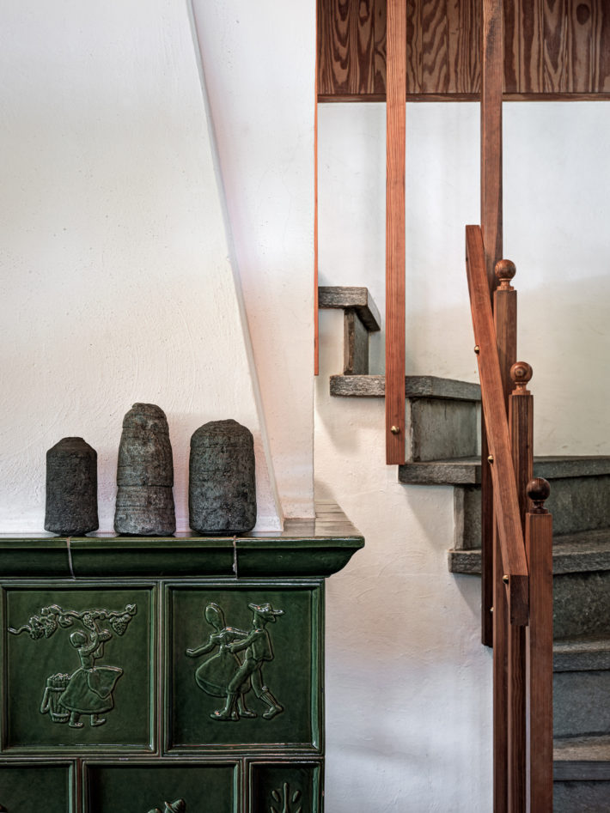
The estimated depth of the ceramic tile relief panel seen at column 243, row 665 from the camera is 1.54 m.
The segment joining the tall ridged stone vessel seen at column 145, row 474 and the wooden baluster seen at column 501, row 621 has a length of 0.73 m.
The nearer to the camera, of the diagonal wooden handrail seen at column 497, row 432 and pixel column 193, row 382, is pixel column 193, row 382.
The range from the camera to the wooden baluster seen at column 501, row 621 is 1.95 m.
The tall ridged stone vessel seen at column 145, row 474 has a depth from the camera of 1.54 m.
